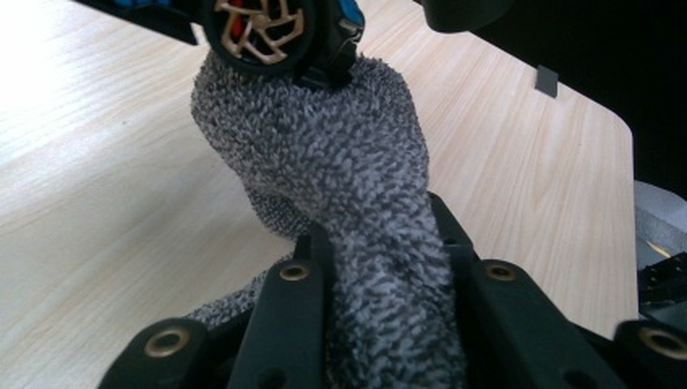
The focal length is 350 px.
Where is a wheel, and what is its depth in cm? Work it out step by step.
Pixel: (258, 29)
Edge pixels: (206, 37), (311, 37)
Size in the image = 311 − 206 = 105 px
Actual size ≈ 2.0 cm
Distance = focal length × actual size / size in the image = 350 × 2.0 / 105 = 6.7 cm
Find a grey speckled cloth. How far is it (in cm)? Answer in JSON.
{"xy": [323, 149], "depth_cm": 8.0}
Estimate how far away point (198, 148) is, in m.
0.180
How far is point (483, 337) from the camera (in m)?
0.062
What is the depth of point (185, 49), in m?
0.221
